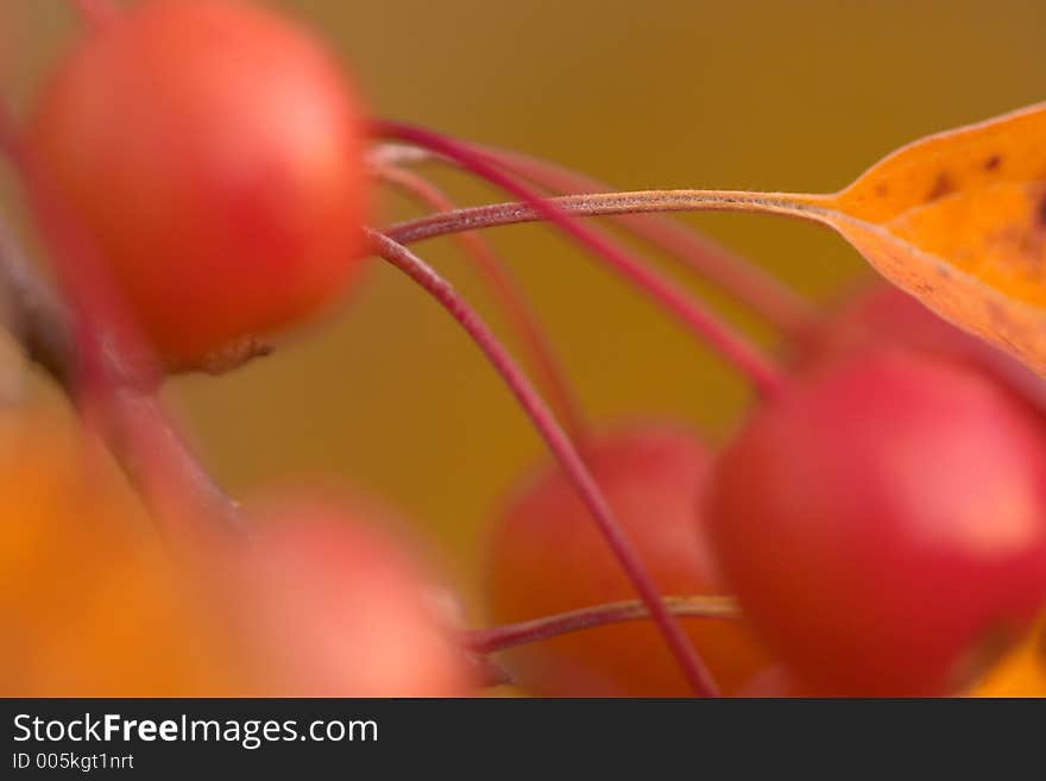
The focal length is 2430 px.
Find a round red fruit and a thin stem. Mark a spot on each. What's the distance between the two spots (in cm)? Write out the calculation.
Round red fruit: at (342, 609), depth ≈ 7.1 cm
Thin stem: at (555, 446), depth ≈ 9.9 cm
Gap across the image ≈ 0.8 cm
Depth gap = 9.9 − 7.1 = 2.8 cm
Distance = √(gap across the image² + depth gap²) = √(0.8² + 2.8²) = 2.9 cm
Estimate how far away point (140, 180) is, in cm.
8.1
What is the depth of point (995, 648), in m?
0.09
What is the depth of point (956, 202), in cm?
10.2
